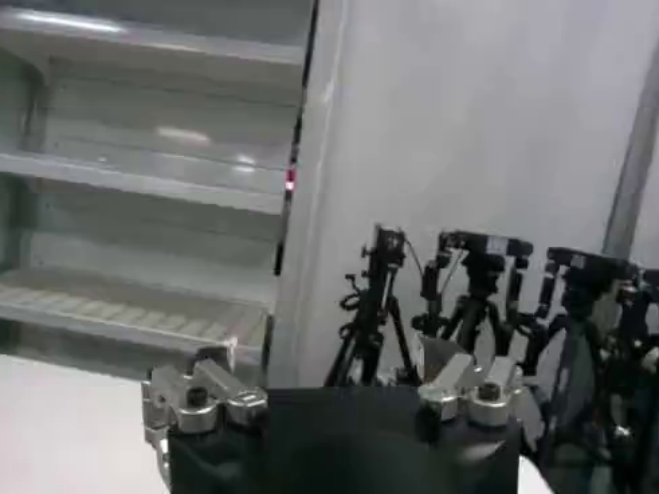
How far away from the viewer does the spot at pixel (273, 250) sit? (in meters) 1.411 m
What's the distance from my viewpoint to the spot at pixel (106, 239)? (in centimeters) 144.0 cm
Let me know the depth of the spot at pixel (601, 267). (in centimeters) 109.3 cm
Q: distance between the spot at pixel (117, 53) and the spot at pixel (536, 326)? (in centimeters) 139.8 cm
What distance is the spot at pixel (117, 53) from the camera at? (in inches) 46.3 in
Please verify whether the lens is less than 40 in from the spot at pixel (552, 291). no
